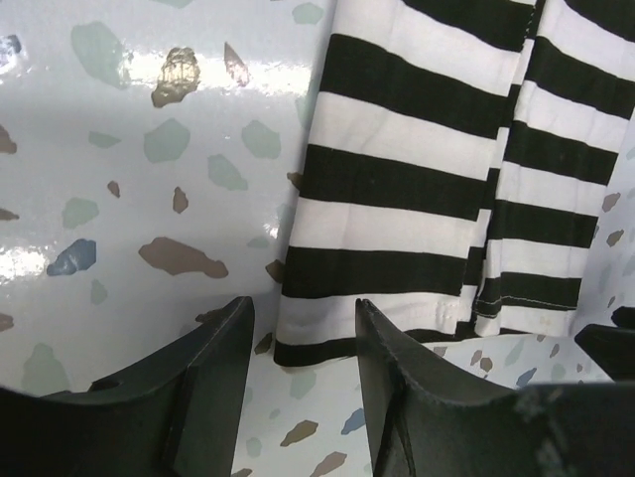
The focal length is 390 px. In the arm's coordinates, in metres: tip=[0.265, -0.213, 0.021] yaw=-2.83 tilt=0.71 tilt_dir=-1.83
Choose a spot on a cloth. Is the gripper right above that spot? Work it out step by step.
Cloth: pixel (470, 119)
Going straight down, the gripper lands at: (296, 300)
Offset right in the picture ≈ 0.087 m
Offset up in the picture ≈ 0.072 m
Picture right, in the arm's axes = (cos(yaw), sin(yaw)) = (cos(-2.83), sin(-2.83)) = (-0.952, -0.307)
Picture up, in the arm's axes = (-sin(yaw), cos(yaw)) = (0.307, -0.952)
Move = offset right × picture right + offset up × picture up = 0.087 × (-0.952, -0.307) + 0.072 × (0.307, -0.952) = (-0.061, -0.095) m
Goal = tip + move = (0.265, -0.213) + (-0.061, -0.095) = (0.204, -0.308) m
Distance to move = √((-0.061)² + (-0.095)²) = 0.113 m
Lined up (within 0.02 m)? 0.113 ≥ 0.02, so no
